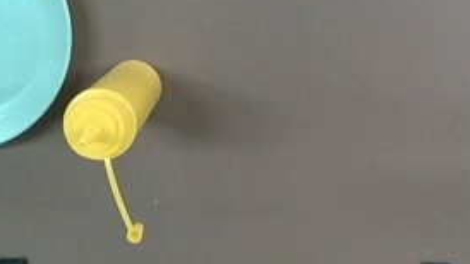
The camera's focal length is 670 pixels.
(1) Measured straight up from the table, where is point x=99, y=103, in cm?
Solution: 14.2
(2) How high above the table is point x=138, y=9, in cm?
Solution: 0.0
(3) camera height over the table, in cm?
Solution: 56.2
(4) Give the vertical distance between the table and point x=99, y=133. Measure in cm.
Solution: 14.9
